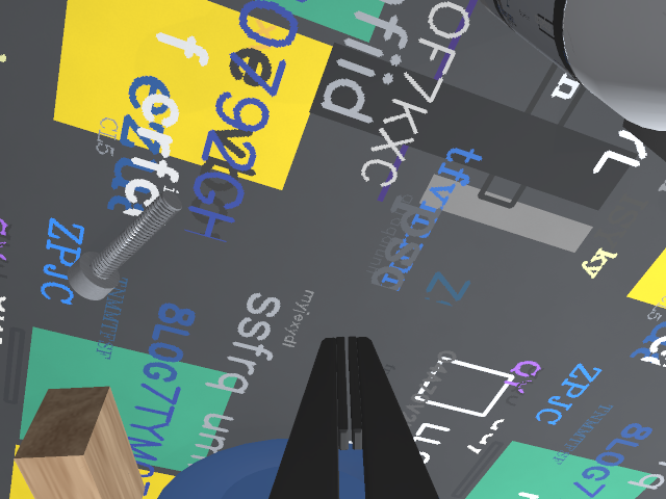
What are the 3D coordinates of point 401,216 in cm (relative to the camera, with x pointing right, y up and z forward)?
(3.4, 1.7, 29.5)

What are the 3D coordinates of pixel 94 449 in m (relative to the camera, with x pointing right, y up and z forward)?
(-0.135, -0.113, 0.326)

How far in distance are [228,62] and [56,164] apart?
9.7 cm

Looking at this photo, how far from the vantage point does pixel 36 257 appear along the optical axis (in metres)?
0.301

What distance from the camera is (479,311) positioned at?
0.331 m

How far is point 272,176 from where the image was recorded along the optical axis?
0.919 feet

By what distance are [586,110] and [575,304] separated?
0.376 feet

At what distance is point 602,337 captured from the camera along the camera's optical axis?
345mm

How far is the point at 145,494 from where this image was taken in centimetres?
41.4

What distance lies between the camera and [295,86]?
10.11 inches

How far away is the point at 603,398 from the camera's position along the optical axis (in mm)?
374

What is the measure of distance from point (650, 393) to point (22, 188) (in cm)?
38.3

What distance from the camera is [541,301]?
329 mm

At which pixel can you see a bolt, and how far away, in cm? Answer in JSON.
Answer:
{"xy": [104, 265], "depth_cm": 28.6}
